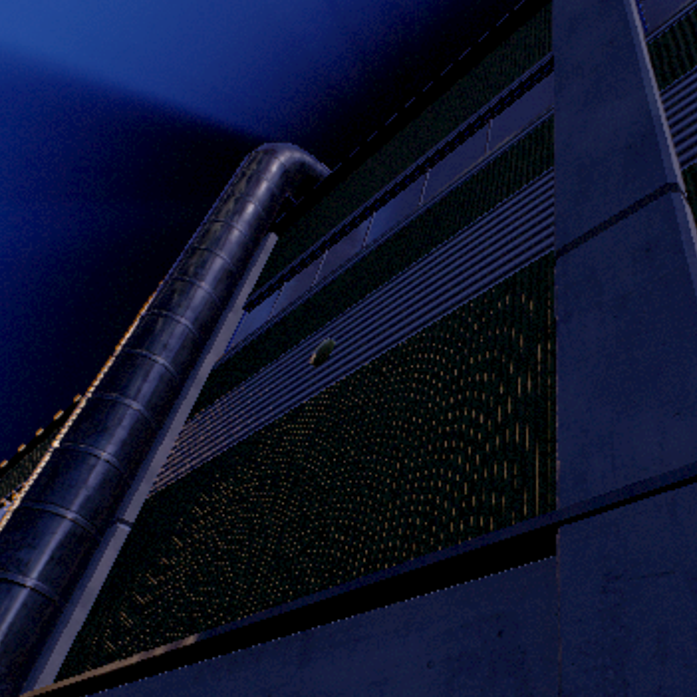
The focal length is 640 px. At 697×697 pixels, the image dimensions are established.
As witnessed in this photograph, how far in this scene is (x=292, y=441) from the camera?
270 inches

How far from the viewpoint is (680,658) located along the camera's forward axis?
217 centimetres

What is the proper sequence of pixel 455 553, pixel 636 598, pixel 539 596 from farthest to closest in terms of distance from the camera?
pixel 455 553 > pixel 539 596 > pixel 636 598

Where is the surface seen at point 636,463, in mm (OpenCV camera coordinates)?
(1436, 573, 2967)

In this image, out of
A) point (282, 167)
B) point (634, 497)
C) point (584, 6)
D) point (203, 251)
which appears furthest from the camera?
point (282, 167)

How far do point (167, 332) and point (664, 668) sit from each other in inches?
321

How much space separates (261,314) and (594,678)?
10078mm

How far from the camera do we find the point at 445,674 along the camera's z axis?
323cm

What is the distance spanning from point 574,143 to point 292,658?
5.03 m

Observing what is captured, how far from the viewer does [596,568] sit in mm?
2726

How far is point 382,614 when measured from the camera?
3955 mm

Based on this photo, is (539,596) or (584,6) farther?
(584,6)

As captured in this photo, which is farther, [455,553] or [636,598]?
[455,553]

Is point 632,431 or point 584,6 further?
point 584,6

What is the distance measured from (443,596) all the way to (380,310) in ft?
14.0

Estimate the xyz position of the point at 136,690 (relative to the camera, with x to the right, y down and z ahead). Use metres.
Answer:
(-1.98, 3.21, 5.82)

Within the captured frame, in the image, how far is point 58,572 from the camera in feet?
22.2

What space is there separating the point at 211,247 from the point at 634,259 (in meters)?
7.84

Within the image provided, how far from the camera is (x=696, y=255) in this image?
12.3 ft

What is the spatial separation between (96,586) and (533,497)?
6825 millimetres

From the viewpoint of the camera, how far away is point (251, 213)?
465 inches

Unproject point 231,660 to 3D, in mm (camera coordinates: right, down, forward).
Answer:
(-940, 2518, 4945)

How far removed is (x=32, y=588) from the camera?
6.51 meters
